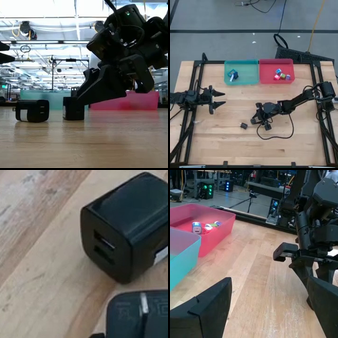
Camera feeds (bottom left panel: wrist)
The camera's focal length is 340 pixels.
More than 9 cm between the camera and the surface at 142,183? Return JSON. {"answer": true}
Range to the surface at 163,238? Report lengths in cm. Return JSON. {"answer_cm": 14.6}
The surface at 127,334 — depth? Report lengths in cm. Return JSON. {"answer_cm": 9.6}
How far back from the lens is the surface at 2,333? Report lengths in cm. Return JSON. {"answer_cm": 14.2}
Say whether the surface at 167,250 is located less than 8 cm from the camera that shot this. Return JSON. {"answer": false}
